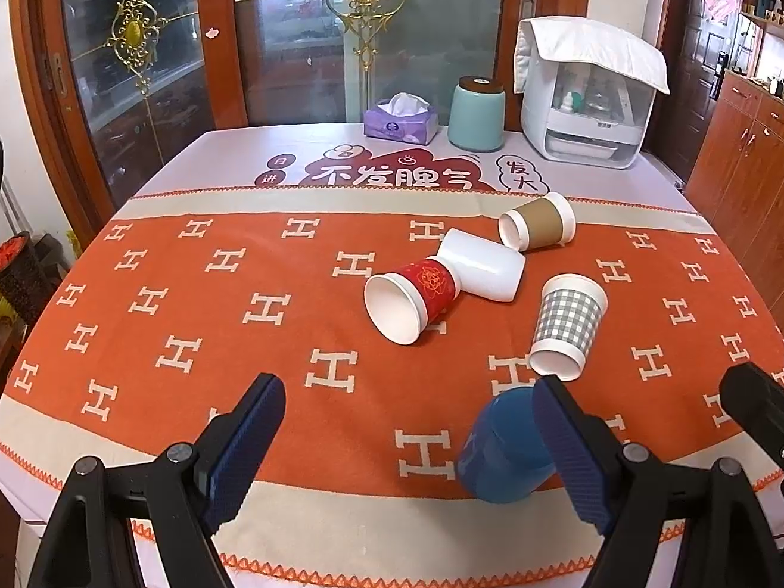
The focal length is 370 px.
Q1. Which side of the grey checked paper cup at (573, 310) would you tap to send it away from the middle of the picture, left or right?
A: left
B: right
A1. A

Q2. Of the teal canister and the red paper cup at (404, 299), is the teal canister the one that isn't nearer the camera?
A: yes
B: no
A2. A

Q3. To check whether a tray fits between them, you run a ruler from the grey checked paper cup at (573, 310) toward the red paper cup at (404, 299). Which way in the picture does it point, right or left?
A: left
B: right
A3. A

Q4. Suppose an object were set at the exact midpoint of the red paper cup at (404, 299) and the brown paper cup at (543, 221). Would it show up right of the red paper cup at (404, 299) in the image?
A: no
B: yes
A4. B

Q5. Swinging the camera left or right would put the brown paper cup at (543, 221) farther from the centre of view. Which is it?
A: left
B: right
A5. A

